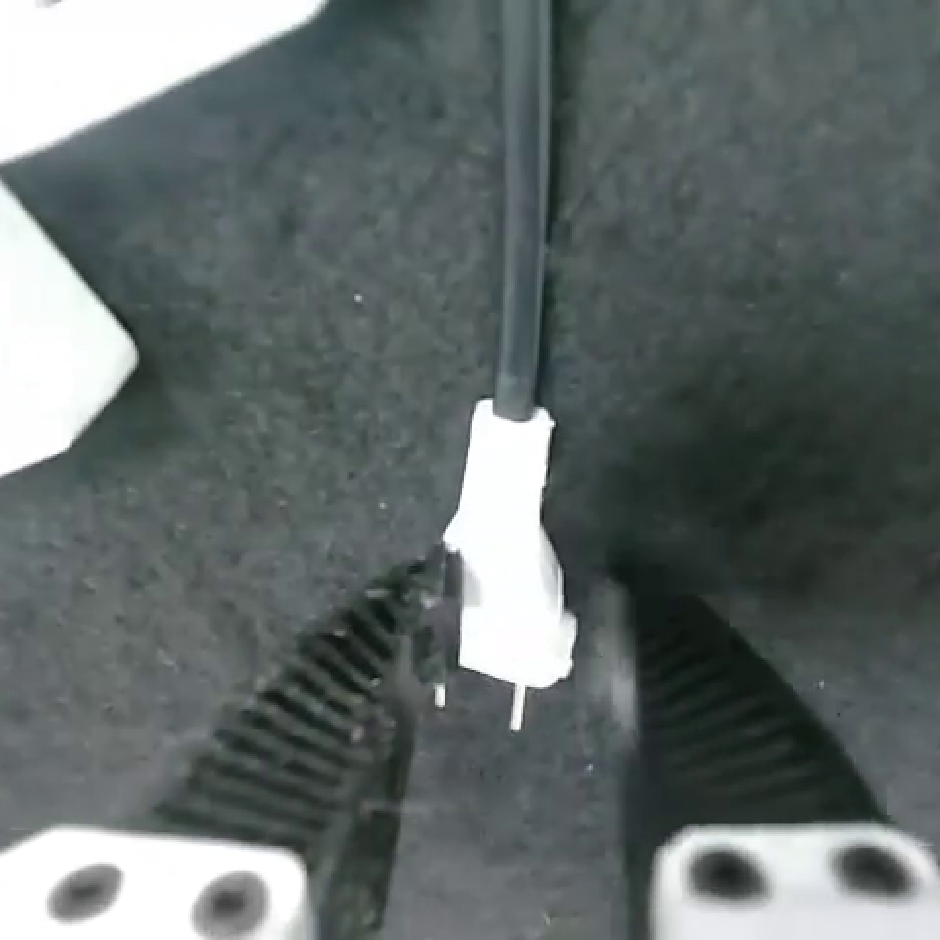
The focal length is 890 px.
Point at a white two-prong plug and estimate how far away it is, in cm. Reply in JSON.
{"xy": [517, 631], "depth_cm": 12.8}
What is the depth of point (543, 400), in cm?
11.0
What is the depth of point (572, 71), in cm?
8.7
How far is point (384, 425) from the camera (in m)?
0.115
